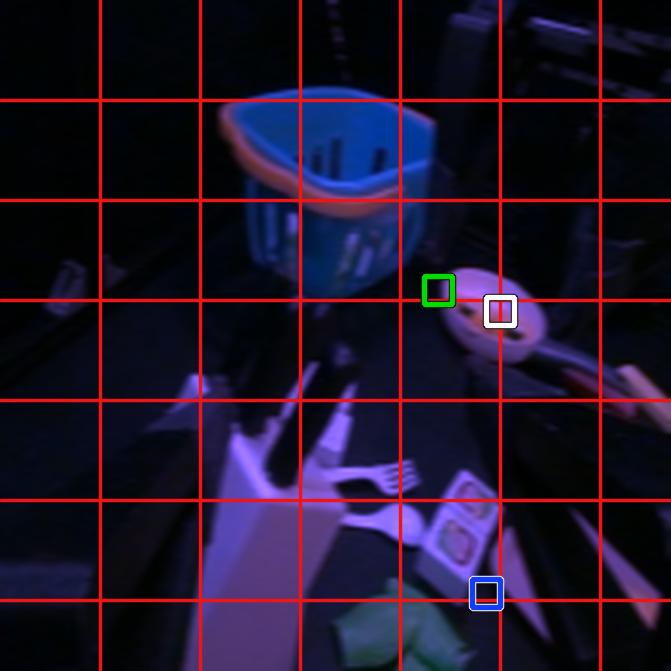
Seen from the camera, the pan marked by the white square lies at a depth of sixty-three centimetres.
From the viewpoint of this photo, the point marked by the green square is sixty-five centimetres away.
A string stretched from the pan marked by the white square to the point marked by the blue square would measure thirty-one centimetres.
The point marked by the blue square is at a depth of thirty-nine centimetres.
